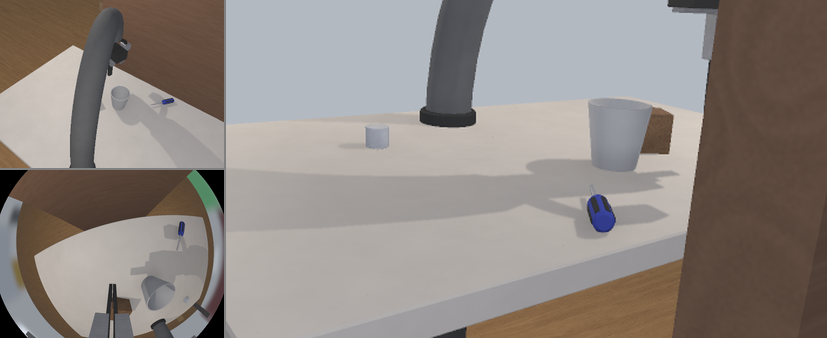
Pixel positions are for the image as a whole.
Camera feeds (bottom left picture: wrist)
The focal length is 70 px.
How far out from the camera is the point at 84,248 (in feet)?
0.657

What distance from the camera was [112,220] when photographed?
956 millimetres

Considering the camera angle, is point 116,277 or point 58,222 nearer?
point 116,277

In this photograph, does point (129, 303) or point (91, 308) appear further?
point (91, 308)

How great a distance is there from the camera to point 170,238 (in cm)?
18.6

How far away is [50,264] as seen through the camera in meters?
0.211

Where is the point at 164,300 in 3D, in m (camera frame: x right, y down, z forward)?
(0.142, 0.126, 0.134)

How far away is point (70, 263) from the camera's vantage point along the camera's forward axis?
0.206m

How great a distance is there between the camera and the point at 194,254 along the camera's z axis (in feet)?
0.600

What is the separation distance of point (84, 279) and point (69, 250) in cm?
10.0

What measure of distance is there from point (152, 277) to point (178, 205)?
2049 mm

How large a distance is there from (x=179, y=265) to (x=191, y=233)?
163mm

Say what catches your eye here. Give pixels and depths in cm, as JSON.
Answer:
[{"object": "cup", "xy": [159, 295], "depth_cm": 16.2}, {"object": "block", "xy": [121, 307], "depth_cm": 16.6}, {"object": "screwdriver", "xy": [180, 232], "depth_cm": 16.4}]

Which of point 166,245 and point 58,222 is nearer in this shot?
point 166,245

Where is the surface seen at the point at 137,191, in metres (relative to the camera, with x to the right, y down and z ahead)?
(0.190, -0.464, 0.383)

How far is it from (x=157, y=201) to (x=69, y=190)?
0.798 metres

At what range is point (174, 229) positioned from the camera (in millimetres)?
182

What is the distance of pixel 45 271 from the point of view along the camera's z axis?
8.51 inches
